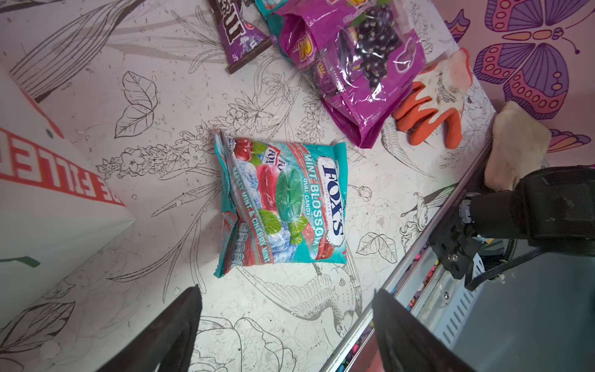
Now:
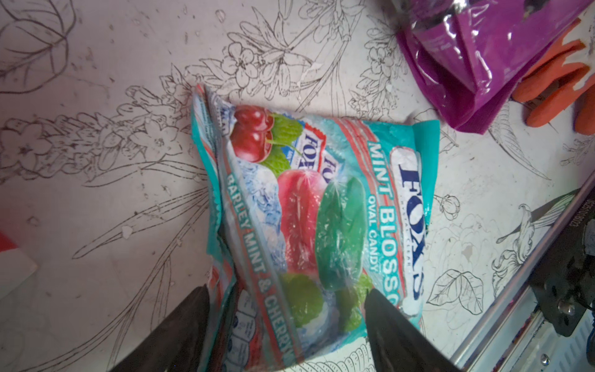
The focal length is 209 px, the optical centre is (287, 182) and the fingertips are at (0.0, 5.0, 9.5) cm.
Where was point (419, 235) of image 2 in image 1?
[336, 201]
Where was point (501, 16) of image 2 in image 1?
[361, 92]
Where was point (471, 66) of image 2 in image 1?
[353, 115]
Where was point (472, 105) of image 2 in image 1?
[361, 134]
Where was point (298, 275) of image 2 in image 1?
[268, 211]
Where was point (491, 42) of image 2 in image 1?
[359, 104]
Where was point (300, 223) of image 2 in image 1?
[267, 188]
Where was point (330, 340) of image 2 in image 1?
[286, 247]
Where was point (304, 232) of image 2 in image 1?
[269, 191]
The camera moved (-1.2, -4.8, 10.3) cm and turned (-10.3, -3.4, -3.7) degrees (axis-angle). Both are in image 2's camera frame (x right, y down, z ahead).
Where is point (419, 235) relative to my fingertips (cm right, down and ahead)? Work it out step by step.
Match in image 1: (336, 201)
Lens distortion: small
With the camera's turn undone = (336, 201) rotated by (10.3, 3.4, 3.7) degrees = (349, 167)
Disparity in x = 349 - 419 = -70 px
Pixels from centre = 349 - 287 = 62 px
Depth = (focal length · move right - pixels from centre · move ahead) / disparity = (209 · (-1.2) - 62 · 10.3) / (-70) = (-250.8 - 638.6) / (-70) = -889.4 / (-70) = 12.7 cm
Right of the camera ≈ 8.1 cm
Down from the camera ≈ 3.0 cm
Offset = (right, down, depth) - fingertips = (8.1, 3.0, 12.7) - (0.0, 5.0, 9.5) = (8.1, -2.0, 3.2) cm
Is that point where the fingertips would close? no
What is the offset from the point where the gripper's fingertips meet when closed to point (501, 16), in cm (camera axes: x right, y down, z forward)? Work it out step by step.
Match in image 1: (361, 92)
Lens distortion: small
With the camera's turn undone = (361, 92) rotated by (10.3, 3.4, 3.7) degrees = (391, 46)
Disparity in x = 391 - 501 = -110 px
Pixels from centre = 391 - 287 = 104 px
Depth = (focal length · move right - pixels from centre · move ahead) / disparity = (209 · (-1.2) - 104 · 10.3) / (-110) = (-250.8 - 1071.2) / (-110) = -1322 / (-110) = 12.0 cm
Right of the camera ≈ 12.4 cm
Down from the camera ≈ -8.9 cm
Offset = (right, down, depth) - fingertips = (12.4, -8.9, 12.0) - (0.0, 5.0, 9.5) = (12.4, -13.9, 2.5) cm
Is that point where the fingertips would close? no
